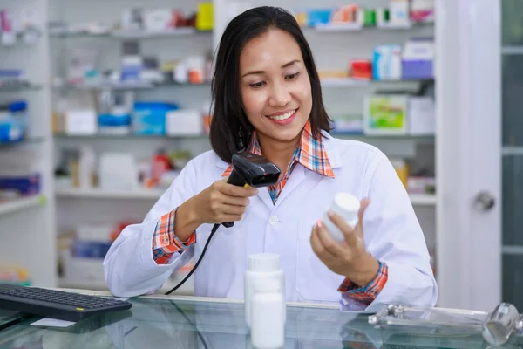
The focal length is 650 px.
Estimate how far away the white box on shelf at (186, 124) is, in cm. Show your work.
Edges: (165, 123), (202, 123)
Real size ≈ 22.0 cm
Apparent size = 202 - 165 = 37 px
Depth = focal length × real size / apparent size = 650 × 22.0 / 37 = 386.5 cm
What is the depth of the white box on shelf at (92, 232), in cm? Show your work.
Edges: (76, 229), (113, 230)
Real size ≈ 23.7 cm
Apparent size = √((113 - 76)² + (230 - 229)²) = 37 px
Depth = focal length × real size / apparent size = 650 × 23.7 / 37 = 416.4 cm
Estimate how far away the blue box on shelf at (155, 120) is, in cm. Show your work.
Edges: (133, 108), (178, 108)
Real size ≈ 26.6 cm
Apparent size = 178 - 133 = 45 px
Depth = focal length × real size / apparent size = 650 × 26.6 / 45 = 384.2 cm
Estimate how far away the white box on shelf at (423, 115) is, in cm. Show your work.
Edges: (421, 96), (421, 135)
Real size ≈ 20.6 cm
Apparent size = 135 - 96 = 39 px
Depth = focal length × real size / apparent size = 650 × 20.6 / 39 = 343.3 cm
